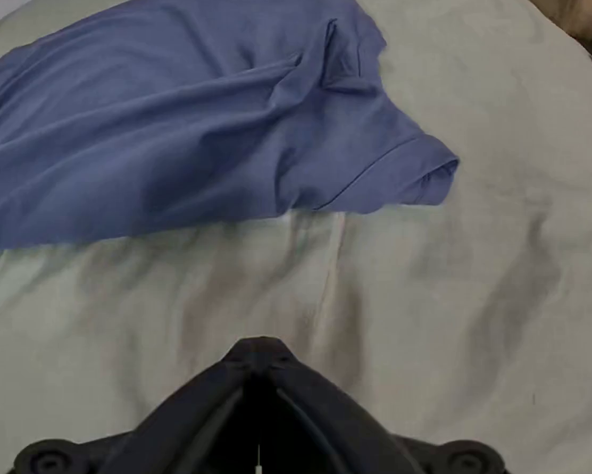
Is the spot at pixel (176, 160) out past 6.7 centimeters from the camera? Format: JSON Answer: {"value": true}
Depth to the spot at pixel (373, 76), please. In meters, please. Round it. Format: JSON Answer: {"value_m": 0.20}
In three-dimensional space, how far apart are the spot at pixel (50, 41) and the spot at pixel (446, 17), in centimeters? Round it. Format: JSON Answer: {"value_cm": 53}
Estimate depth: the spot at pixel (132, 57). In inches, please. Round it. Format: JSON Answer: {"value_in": 9}
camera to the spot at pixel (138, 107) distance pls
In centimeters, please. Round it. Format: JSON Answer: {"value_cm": 17}
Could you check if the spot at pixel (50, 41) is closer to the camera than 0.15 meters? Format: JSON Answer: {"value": false}
